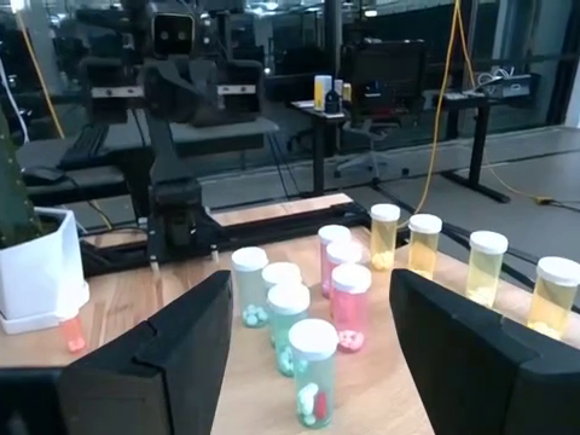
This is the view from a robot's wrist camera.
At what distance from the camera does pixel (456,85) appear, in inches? 124.6 in
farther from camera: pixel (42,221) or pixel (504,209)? Pixel (504,209)
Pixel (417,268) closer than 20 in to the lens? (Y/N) Y
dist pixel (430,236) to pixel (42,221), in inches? 21.5 in
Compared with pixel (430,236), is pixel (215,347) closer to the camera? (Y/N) Y
